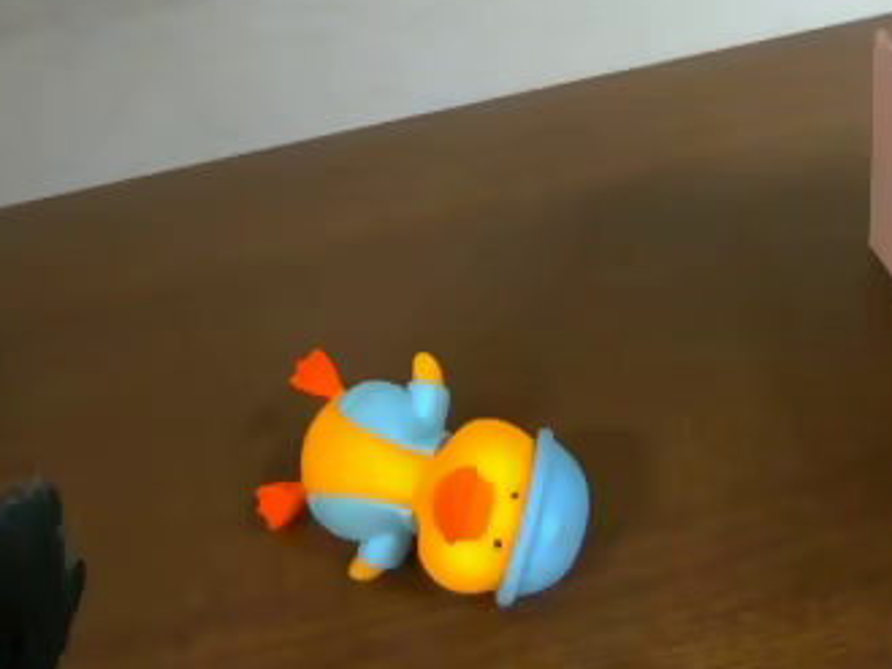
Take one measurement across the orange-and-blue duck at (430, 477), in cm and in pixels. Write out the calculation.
True size: about 9.7 cm
Opposite edges: (304, 440), (585, 523)
Apparent size = sqrt((585 - 304)^2 + (523 - 440)^2) = 293 px
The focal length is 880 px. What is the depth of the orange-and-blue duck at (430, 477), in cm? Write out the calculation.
Depth = focal length * true size / apparent size = 880 * 9.7 / 293 = 29.1 cm
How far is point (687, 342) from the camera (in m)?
0.365
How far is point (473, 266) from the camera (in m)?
0.448
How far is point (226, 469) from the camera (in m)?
0.355
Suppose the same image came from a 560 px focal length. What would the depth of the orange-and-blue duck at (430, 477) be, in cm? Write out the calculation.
Depth = focal length * true size / apparent size = 560 * 9.7 / 293 = 18.5 cm
